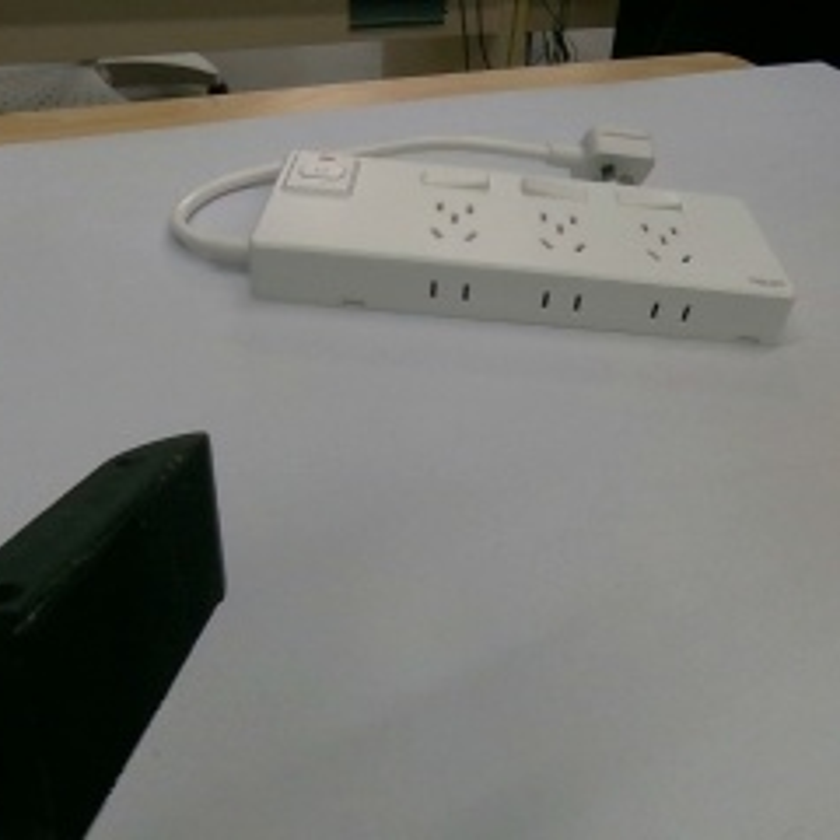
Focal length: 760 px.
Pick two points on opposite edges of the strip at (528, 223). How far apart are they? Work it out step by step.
Physical size ≈ 25.7 cm
Edge pixels: (189, 192), (767, 245)
Apparent size = √((767 - 189)² + (245 - 192)²) = 580 px
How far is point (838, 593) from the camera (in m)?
0.216
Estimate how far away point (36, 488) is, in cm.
21.4
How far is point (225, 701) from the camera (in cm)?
17.4
